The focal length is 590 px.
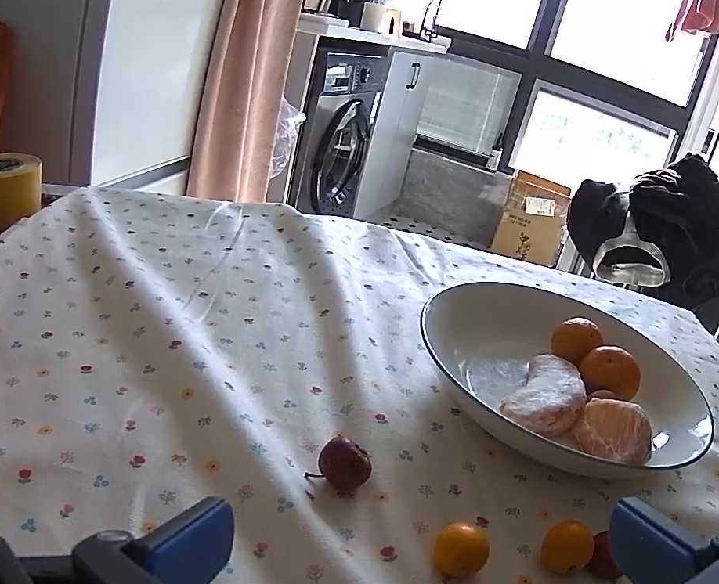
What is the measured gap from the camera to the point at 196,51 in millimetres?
1130

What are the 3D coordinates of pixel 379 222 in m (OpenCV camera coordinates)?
(0.094, -0.338, 2.827)

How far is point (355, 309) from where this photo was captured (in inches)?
16.78

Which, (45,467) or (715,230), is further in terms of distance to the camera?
(715,230)

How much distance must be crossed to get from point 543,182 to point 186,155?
6.281 feet

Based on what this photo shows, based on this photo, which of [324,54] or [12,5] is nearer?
[12,5]

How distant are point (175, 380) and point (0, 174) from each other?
0.966 ft

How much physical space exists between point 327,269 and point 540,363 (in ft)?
0.599

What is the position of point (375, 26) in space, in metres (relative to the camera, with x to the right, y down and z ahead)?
(0.038, -0.976, 1.978)

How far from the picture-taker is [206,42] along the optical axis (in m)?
1.144

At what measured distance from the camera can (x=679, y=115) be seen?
2.460m

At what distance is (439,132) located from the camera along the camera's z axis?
2.978m

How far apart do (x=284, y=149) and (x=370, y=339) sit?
1283 mm

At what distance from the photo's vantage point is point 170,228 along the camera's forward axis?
50.7 centimetres

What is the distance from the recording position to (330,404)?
0.330 metres

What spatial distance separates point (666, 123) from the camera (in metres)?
2.500

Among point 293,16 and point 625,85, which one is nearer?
point 293,16

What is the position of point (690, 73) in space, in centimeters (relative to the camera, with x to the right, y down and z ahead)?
(155.7, -112.2, 236.3)

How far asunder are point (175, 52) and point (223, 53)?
0.139 m

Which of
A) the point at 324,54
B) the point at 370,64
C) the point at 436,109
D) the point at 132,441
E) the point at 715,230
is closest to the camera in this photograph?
the point at 132,441

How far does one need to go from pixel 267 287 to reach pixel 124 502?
23.0cm

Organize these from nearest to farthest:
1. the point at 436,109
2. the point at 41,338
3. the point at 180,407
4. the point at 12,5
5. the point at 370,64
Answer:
the point at 180,407, the point at 41,338, the point at 12,5, the point at 370,64, the point at 436,109

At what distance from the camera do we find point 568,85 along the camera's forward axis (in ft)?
8.651
